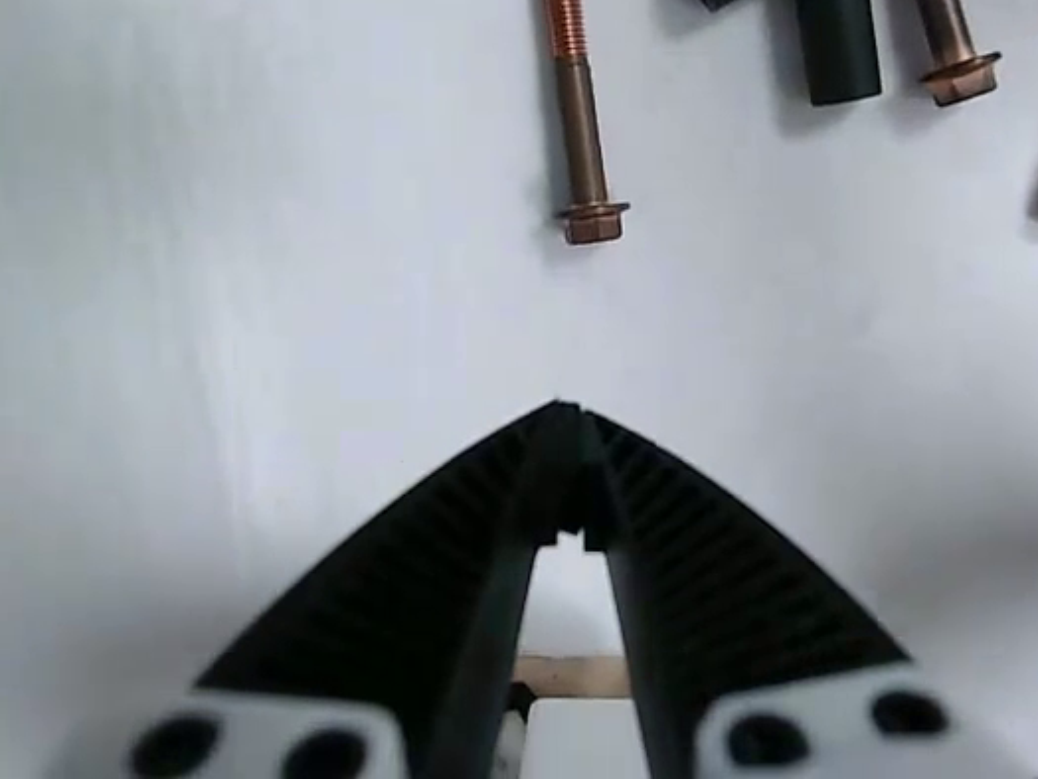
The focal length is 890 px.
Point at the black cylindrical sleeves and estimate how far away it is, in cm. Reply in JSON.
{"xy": [839, 26], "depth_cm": 22.0}
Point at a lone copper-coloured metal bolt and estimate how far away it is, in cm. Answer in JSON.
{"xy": [580, 86], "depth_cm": 22.9}
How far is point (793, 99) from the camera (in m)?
0.234
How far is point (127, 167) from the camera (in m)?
0.235
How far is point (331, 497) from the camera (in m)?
0.253
